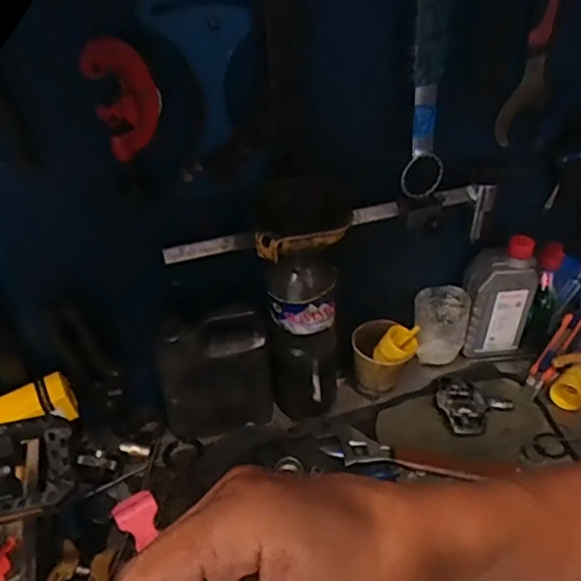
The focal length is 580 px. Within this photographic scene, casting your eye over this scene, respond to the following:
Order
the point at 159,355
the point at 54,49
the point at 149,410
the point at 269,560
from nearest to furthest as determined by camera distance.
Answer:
the point at 269,560 → the point at 54,49 → the point at 159,355 → the point at 149,410

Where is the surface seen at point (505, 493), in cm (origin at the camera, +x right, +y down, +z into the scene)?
(10.1, 9.5, 27.2)

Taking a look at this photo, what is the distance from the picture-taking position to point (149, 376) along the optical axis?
0.671 m

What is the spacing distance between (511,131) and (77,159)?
0.522 meters

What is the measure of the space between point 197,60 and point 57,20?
0.115 metres

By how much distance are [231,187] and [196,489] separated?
342mm

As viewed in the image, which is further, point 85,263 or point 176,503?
point 176,503

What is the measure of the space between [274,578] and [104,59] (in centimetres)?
42.4

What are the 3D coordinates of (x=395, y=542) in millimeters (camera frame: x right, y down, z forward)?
(37, 88, 202)

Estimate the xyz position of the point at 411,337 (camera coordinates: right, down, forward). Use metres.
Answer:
(0.151, 0.059, 0.723)

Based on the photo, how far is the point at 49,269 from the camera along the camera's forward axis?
1.870 feet

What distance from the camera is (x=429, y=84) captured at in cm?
58.0

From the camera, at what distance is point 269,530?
0.198 m

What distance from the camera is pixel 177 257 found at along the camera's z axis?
1.987 feet

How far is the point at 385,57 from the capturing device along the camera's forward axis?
1.891ft

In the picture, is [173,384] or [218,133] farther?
[173,384]

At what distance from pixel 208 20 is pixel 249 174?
141mm

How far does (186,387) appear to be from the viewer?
67.7cm

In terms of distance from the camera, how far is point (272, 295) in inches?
24.69

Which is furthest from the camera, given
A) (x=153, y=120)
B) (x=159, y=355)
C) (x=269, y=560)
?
(x=159, y=355)

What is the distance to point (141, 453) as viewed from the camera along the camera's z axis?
27.65 inches

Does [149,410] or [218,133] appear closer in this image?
[218,133]

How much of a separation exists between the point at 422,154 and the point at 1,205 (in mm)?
424
